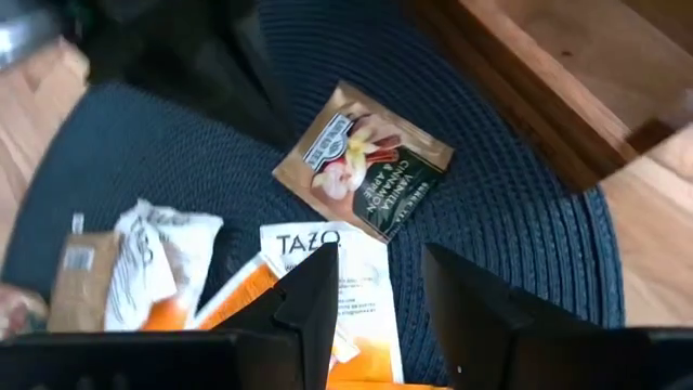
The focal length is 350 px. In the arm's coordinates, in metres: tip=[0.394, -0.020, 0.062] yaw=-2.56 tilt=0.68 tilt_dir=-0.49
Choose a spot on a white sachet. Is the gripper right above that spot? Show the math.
White sachet: at (366, 280)
Going straight down, the gripper lands at: (425, 263)
Offset right in the picture ≈ -0.027 m
Offset up in the picture ≈ -0.008 m
Picture right, in the arm's axes = (cos(yaw), sin(yaw)) = (cos(-2.56), sin(-2.56)) = (-0.836, -0.549)
Picture up, in the arm's axes = (-sin(yaw), cos(yaw)) = (0.549, -0.836)
Move = offset right × picture right + offset up × picture up = -0.027 × (-0.836, -0.549) + (-0.008) × (0.549, -0.836) = (0.018, 0.022) m
New position = tip + move = (0.394, -0.020) + (0.018, 0.022) = (0.412, 0.002) m
Length of the move = √(0.018² + 0.022²) = 0.028 m
Lined up (within 0.02 m)? 0.028 ≥ 0.02, so no
